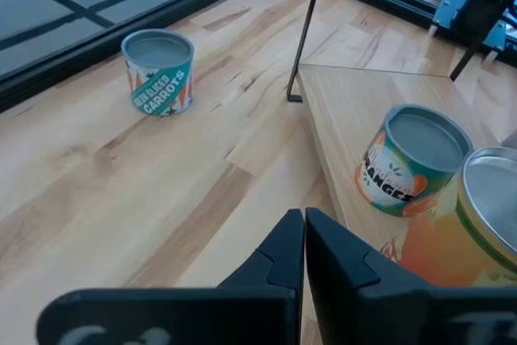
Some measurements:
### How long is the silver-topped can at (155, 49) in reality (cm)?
It's about 8.4cm long.

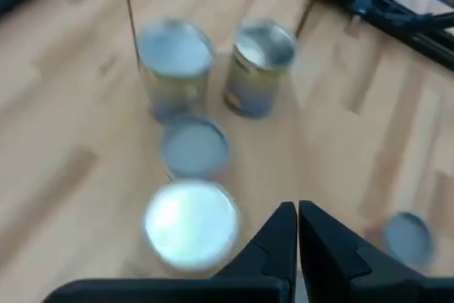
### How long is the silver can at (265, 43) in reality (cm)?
It's about 11.1cm long.

